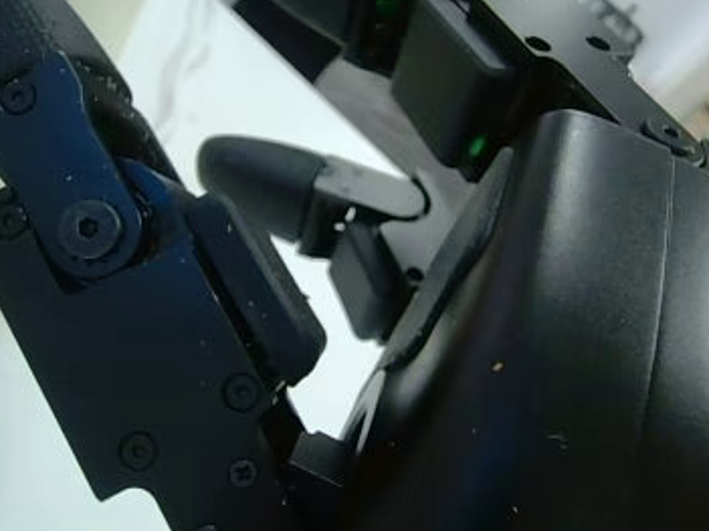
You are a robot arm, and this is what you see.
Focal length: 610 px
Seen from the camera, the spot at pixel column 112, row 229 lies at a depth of 6.9 centimeters.
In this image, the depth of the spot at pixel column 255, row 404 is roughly 6.9 centimeters.
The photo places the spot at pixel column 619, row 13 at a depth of 269.3 centimeters.
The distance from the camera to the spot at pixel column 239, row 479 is 6.8 centimeters.
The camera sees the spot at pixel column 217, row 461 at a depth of 6.8 centimeters.
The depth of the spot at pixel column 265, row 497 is 6.7 centimeters.
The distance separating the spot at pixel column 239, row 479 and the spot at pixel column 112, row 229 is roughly 3.2 centimeters.
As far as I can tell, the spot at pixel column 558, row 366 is 5.4 centimeters from the camera.
